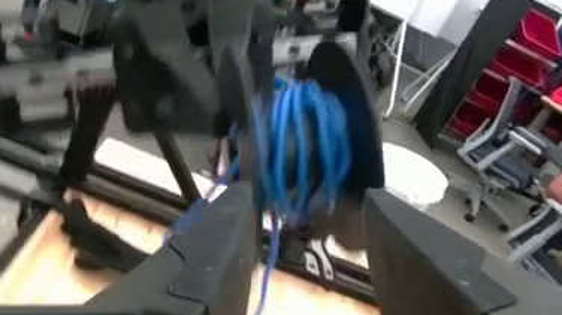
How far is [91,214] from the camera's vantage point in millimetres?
700

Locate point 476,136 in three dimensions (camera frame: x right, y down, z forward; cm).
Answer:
(146.5, -16.3, 367.4)

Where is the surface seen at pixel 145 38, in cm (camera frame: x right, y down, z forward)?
(-5.5, -4.9, 19.2)

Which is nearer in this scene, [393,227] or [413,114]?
[393,227]

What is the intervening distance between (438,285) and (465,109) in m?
4.746

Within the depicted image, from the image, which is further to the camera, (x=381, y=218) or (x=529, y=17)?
(x=529, y=17)

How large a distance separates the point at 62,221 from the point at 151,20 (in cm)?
54.7

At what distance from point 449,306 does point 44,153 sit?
2.561ft

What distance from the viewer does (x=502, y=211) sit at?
387.0 cm

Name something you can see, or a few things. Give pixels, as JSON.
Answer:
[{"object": "blue strand", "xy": [271, 254]}]

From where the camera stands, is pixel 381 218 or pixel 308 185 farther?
pixel 308 185

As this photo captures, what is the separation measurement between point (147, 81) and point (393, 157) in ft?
6.294

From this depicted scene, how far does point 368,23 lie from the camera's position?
0.826ft

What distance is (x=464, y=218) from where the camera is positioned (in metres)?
3.541

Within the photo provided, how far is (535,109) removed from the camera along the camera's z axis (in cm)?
387.9

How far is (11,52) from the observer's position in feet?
0.677

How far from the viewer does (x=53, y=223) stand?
653 mm

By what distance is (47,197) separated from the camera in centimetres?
67.6
